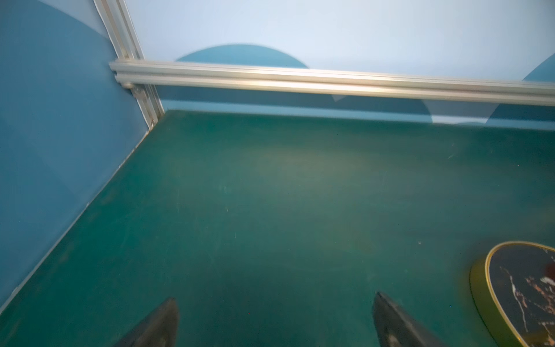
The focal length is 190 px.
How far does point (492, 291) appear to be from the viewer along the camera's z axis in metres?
0.176

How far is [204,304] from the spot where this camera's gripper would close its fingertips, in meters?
0.110

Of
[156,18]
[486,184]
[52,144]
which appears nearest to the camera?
[52,144]

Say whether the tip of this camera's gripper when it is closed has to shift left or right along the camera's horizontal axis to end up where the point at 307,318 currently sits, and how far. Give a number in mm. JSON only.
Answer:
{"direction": "right", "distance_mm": 31}

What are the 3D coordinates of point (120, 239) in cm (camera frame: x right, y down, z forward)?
(-16.7, 4.7, 21.3)

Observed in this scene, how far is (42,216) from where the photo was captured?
23.8 centimetres

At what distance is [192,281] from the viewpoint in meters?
0.188

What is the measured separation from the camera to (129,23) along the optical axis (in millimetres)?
345

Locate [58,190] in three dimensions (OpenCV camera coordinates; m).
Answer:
(-0.282, -0.004, 0.256)

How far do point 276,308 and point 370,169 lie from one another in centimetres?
23.7

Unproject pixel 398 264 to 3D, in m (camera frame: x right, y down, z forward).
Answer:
(0.135, 0.072, 0.210)

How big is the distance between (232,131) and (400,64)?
0.346 metres

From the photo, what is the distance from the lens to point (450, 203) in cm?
27.0

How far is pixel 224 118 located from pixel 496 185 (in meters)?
0.461

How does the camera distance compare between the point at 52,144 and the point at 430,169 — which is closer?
the point at 52,144

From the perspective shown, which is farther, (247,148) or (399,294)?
(247,148)

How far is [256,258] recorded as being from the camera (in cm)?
20.6

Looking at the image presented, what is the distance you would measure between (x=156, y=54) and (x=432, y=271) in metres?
0.546

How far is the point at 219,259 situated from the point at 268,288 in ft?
0.188

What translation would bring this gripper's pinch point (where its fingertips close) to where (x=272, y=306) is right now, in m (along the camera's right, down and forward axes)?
(0.000, 0.045, 0.084)

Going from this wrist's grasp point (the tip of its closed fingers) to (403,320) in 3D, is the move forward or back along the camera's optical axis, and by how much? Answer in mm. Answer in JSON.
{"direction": "back", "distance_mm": 24}

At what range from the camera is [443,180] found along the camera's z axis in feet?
0.982

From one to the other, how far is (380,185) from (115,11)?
0.500 metres

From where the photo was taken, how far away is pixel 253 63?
38.8cm

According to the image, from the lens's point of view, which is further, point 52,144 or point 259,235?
point 52,144

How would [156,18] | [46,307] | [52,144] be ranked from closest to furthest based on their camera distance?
[46,307] → [52,144] → [156,18]

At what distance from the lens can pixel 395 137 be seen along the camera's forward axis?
365 mm
